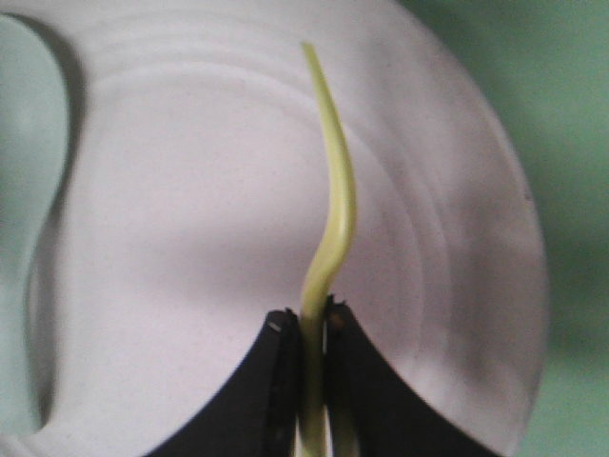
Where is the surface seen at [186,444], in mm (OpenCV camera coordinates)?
(-15, 31, 64)

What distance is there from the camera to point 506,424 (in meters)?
0.144

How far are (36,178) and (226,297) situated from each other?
0.260ft

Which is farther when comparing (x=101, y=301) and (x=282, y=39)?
(x=101, y=301)

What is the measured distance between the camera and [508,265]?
139mm

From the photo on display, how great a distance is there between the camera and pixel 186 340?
170mm

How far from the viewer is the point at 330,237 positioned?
144 millimetres

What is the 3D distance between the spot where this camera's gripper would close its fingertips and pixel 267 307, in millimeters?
52

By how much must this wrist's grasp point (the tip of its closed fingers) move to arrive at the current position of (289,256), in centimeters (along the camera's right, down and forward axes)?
(-0.7, -1.8, 4.7)

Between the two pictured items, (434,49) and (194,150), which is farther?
(194,150)

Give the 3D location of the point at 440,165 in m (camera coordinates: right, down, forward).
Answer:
(0.044, -0.016, 0.148)

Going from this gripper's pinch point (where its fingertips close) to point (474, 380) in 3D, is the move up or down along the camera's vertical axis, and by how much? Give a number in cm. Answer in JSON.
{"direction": "down", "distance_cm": 2.0}

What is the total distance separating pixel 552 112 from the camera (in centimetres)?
15.1

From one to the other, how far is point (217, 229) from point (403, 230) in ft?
0.212

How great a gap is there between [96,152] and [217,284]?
62 millimetres

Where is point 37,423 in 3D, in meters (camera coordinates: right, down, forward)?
(-0.100, 0.078, 0.178)

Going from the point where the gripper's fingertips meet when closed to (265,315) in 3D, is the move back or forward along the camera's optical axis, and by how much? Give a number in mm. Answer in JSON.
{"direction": "forward", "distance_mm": 49}

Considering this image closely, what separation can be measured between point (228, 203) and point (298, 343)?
0.076 m

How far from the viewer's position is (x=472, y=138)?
0.465ft

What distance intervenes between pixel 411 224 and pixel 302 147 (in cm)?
4.5

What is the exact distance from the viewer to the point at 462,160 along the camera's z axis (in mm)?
144

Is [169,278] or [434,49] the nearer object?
[434,49]

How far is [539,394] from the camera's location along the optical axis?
0.532 feet

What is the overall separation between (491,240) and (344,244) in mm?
46

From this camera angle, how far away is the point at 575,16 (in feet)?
0.482
